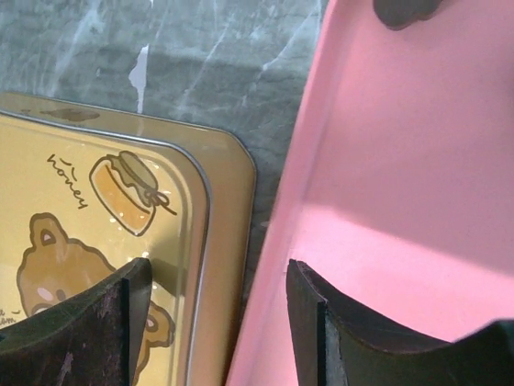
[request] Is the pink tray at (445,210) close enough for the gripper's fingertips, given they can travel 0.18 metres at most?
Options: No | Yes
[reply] Yes
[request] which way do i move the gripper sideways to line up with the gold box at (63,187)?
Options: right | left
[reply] left
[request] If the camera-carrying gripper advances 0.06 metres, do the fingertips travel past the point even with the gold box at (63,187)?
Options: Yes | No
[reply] Yes
